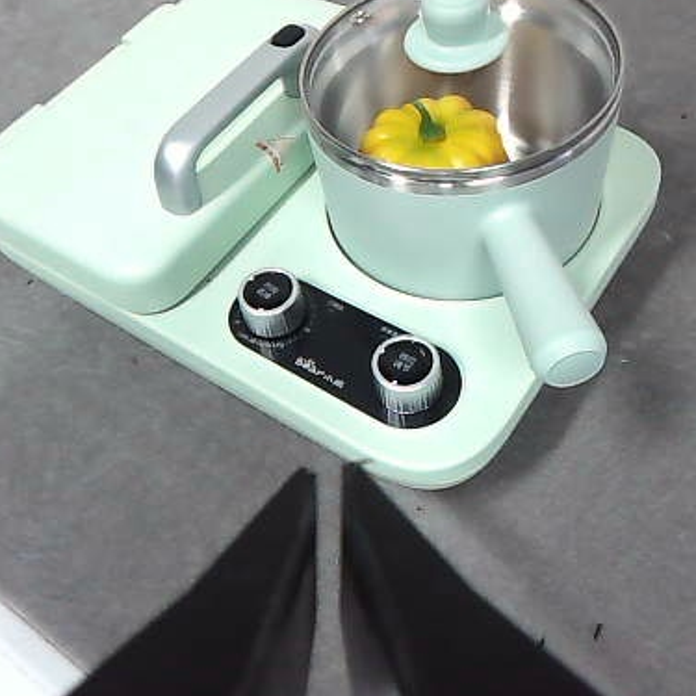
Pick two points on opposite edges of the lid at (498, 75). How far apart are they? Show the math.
True span ≈ 15.3 cm
Edge pixels: (304, 98), (623, 62)
Span in pixels = sqrt((623 - 304)^2 + (98 - 62)^2) = 321 px
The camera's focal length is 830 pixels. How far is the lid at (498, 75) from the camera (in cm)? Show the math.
Depth = focal length * true span / span in pixels = 830 * 15.3 / 321 = 39.6 cm
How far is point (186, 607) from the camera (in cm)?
8.3
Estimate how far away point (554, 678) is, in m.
0.071
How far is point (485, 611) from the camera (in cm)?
8.2
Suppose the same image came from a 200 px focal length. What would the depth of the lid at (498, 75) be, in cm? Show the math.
Depth = focal length * true span / span in pixels = 200 * 15.3 / 321 = 9.5 cm
